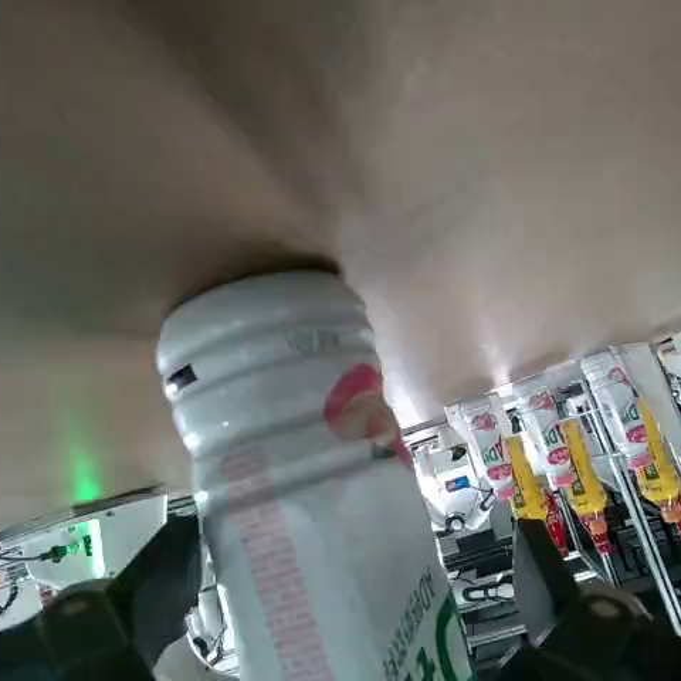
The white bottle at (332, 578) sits 25 millimetres from the gripper's fingertips.
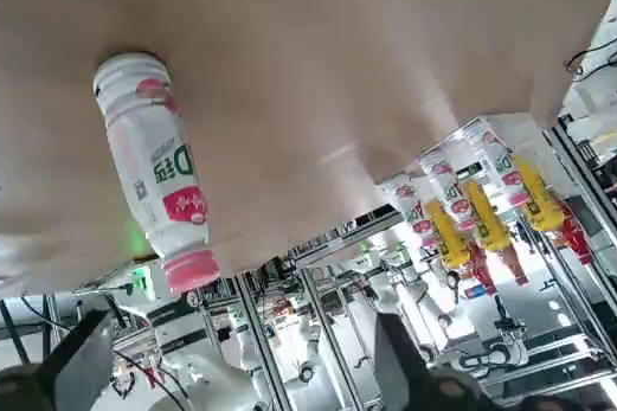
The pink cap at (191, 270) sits 196 millimetres from the gripper's fingertips.
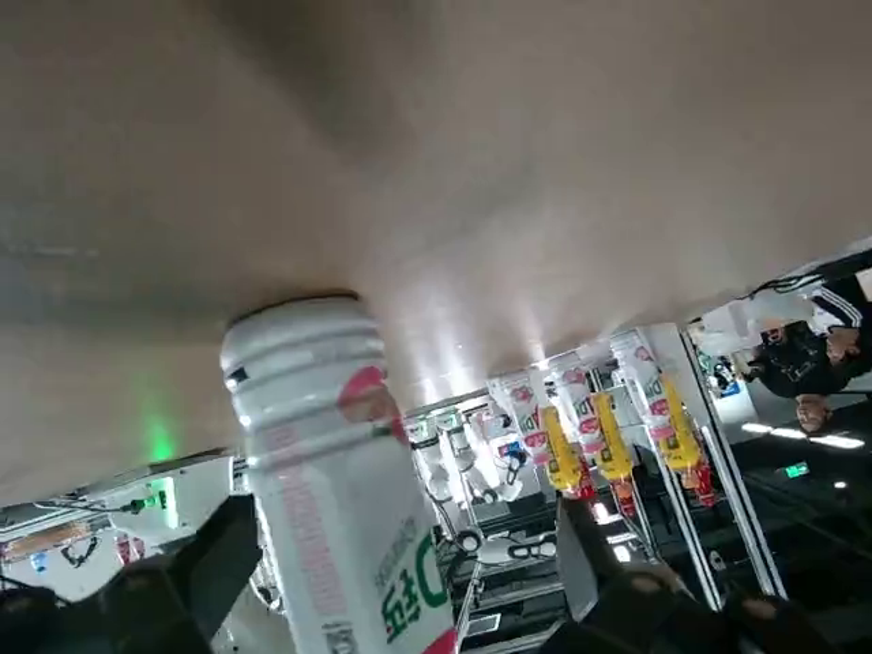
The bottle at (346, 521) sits 39 millimetres from the gripper's fingertips.
